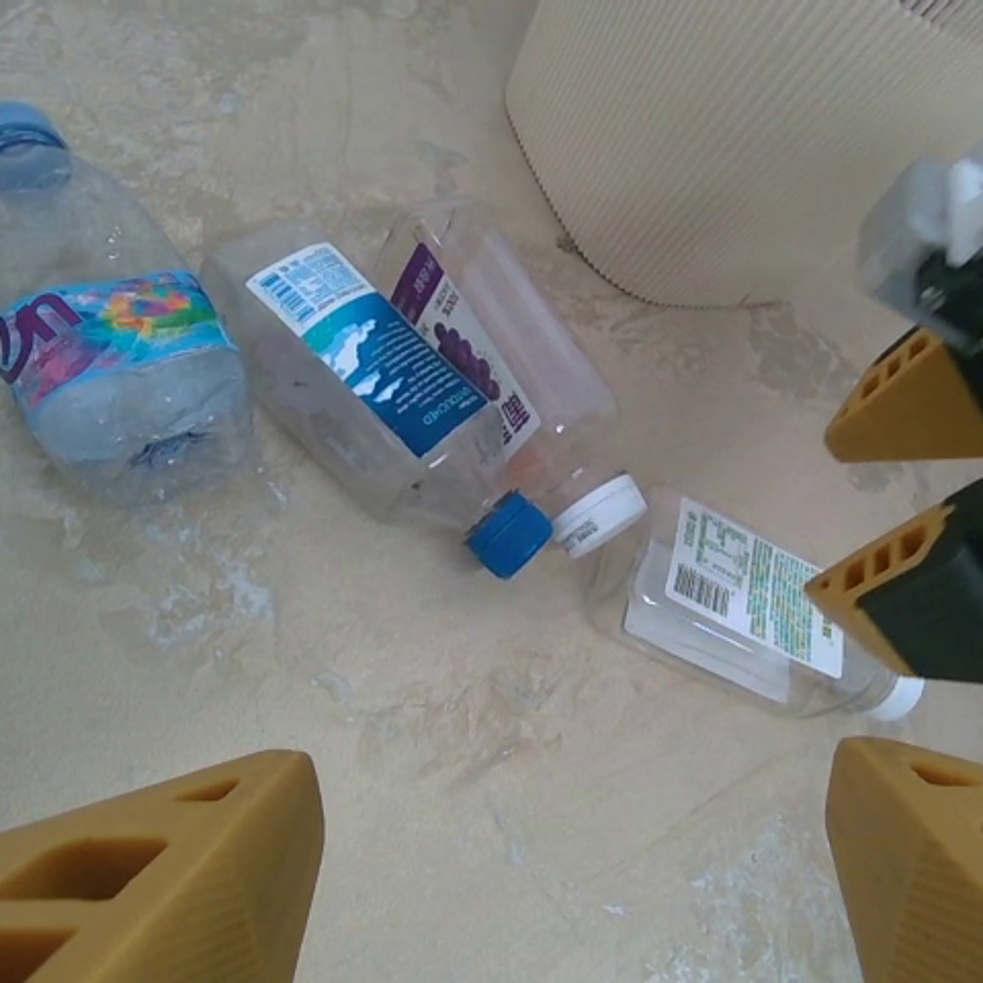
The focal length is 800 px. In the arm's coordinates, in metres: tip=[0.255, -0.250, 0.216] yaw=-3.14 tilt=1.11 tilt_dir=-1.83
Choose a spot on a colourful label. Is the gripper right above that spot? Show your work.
Colourful label: pixel (111, 351)
Going straight down, the gripper lands at: (258, 922)
Gap right in the picture ~ -0.088 m
Gap up in the picture ~ 0.150 m
Picture right, in the arm's axes = (cos(yaw), sin(yaw)) = (cos(-3.14), sin(-3.14)) = (-1.000, -0.002)
Picture up, in the arm's axes = (-sin(yaw), cos(yaw)) = (0.002, -1.000)
Move = gap right * picture right + gap up * picture up = -0.088 * (-1.000, -0.002) + 0.150 * (0.002, -1.000) = (0.088, -0.150) m
Target = tip + move = (0.255, -0.250) + (0.088, -0.150) = (0.343, -0.400) m
Distance to move = sqrt(0.088**2 + (-0.150)**2) = 0.174 m
Lined up (within 0.02 m)? 0.174 >= 0.02, so no
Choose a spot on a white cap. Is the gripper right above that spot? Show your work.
White cap: pixel (601, 517)
Going straight down, the gripper lands at: (258, 922)
Gap right in the picture ~ 0.092 m
Gap up in the picture ~ 0.144 m
Picture right, in the arm's axes = (cos(yaw), sin(yaw)) = (cos(-3.14), sin(-3.14)) = (-1.000, -0.002)
Picture up, in the arm's axes = (-sin(yaw), cos(yaw)) = (0.002, -1.000)
Move = gap right * picture right + gap up * picture up = 0.092 * (-1.000, -0.002) + 0.144 * (0.002, -1.000) = (-0.092, -0.144) m
Target = tip + move = (0.255, -0.250) + (-0.092, -0.144) = (0.163, -0.394) m
Distance to move = sqrt((-0.092)**2 + (-0.144)**2) = 0.171 m
Lined up (within 0.02 m)? 0.171 >= 0.02, so no
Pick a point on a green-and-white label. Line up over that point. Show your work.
Green-and-white label: pixel (734, 605)
Going straight down, the gripper lands at: (258, 922)
Gap right in the picture ~ 0.161 m
Gap up in the picture ~ 0.125 m
Picture right, in the arm's axes = (cos(yaw), sin(yaw)) = (cos(-3.14), sin(-3.14)) = (-1.000, -0.002)
Picture up, in the arm's axes = (-sin(yaw), cos(yaw)) = (0.002, -1.000)
Move = gap right * picture right + gap up * picture up = 0.161 * (-1.000, -0.002) + 0.125 * (0.002, -1.000) = (-0.161, -0.125) m
Target = tip + move = (0.255, -0.250) + (-0.161, -0.125) = (0.094, -0.375) m
Distance to move = sqrt((-0.161)**2 + (-0.125)**2) = 0.204 m
Lined up before the move (within 0.02 m)? 0.204 >= 0.02, so no
